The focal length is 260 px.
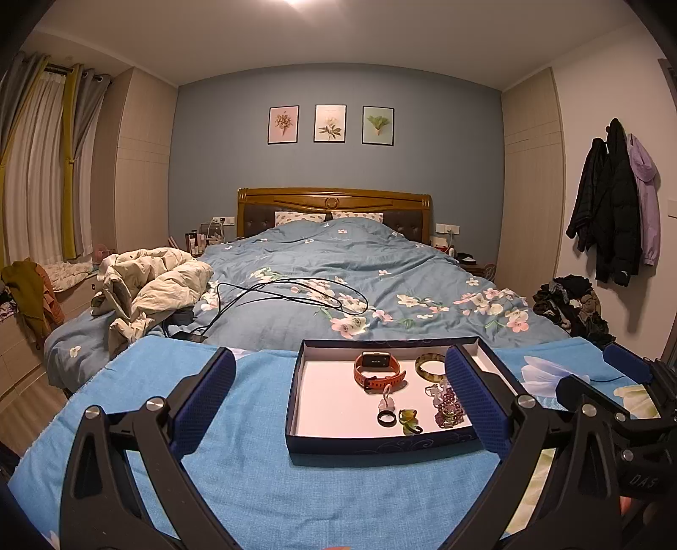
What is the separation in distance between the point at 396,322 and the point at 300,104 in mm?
2315

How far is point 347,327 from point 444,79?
2.737 m

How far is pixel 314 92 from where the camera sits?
2087mm

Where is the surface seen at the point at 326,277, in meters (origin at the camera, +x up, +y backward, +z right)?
(-0.015, -1.025, -0.053)

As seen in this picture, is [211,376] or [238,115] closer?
[211,376]

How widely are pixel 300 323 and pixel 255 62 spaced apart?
2.694 meters

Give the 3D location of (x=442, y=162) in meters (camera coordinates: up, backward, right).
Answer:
(1.086, -2.231, 0.994)

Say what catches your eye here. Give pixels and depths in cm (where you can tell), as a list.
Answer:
- orange-strapped smartwatch [378, 370]
- shallow dark-blue cardboard tray [372, 444]: 21.5 cm

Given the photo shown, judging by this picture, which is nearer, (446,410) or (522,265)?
(446,410)

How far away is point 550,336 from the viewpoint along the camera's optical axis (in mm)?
573

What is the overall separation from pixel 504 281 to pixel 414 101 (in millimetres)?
2034

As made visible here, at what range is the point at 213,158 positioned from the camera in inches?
89.70

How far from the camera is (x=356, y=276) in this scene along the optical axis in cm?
118.4

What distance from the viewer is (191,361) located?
1.128 feet

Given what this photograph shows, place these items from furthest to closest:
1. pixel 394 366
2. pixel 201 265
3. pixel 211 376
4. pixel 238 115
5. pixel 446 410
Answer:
pixel 238 115, pixel 201 265, pixel 394 366, pixel 446 410, pixel 211 376

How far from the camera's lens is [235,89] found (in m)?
2.072

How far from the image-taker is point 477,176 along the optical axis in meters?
2.244

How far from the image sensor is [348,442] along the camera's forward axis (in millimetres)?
213
